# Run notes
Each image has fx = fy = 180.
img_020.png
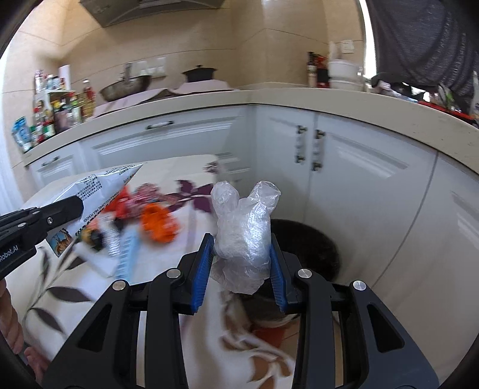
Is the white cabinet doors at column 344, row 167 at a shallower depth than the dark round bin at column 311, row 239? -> Yep
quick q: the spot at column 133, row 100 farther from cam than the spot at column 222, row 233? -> Yep
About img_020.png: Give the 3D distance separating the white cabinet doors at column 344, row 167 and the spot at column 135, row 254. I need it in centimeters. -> 46.3 centimetres
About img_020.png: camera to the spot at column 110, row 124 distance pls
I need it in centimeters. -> 57.6 centimetres
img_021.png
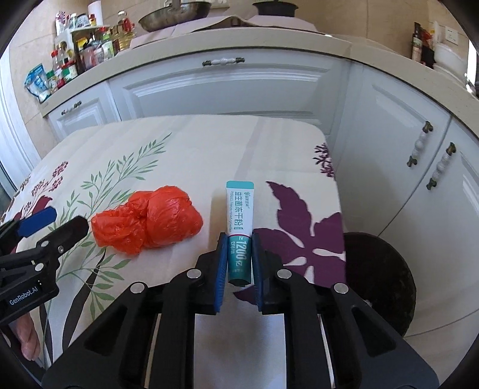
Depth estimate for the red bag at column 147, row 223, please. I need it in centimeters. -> 12.2 centimetres
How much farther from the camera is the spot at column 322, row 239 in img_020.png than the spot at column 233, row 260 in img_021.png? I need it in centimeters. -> 33.3 centimetres
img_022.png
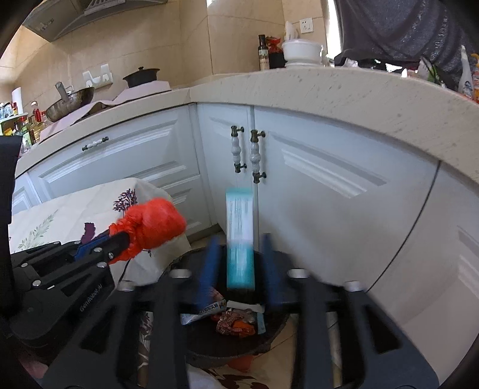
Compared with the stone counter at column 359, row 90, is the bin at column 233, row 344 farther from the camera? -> Yep
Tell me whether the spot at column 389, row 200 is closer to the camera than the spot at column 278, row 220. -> Yep
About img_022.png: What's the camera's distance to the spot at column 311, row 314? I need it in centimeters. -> 5.3 centimetres
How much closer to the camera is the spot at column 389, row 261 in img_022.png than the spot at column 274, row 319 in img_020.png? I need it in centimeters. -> 12.4 centimetres
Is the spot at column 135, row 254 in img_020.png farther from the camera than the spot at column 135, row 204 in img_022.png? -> Nope
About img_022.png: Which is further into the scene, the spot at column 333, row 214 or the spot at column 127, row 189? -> The spot at column 127, row 189
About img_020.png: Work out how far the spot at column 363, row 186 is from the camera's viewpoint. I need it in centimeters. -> 35.9 centimetres
